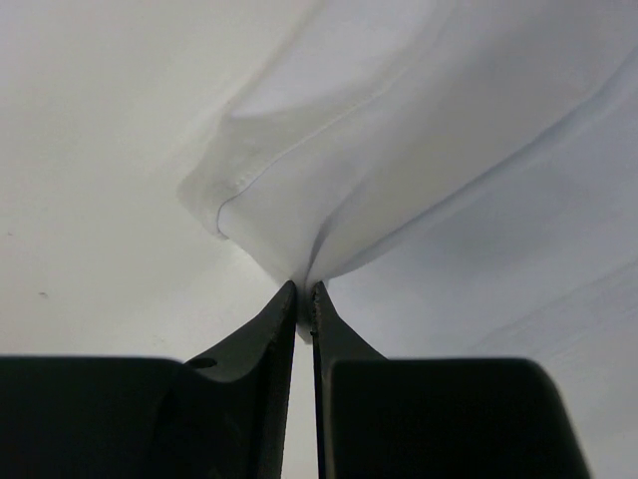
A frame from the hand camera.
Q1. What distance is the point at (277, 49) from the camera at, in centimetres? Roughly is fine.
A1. 21 cm from the camera.

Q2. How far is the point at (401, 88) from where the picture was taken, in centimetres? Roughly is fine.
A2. Close to 20 cm.

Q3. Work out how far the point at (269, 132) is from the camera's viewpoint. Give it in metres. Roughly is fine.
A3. Its depth is about 0.21 m.

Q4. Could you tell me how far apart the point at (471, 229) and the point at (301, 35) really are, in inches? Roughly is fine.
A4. My estimate is 5 in.

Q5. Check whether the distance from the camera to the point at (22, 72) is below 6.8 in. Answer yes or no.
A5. no

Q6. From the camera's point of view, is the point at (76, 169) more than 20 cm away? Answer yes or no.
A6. yes

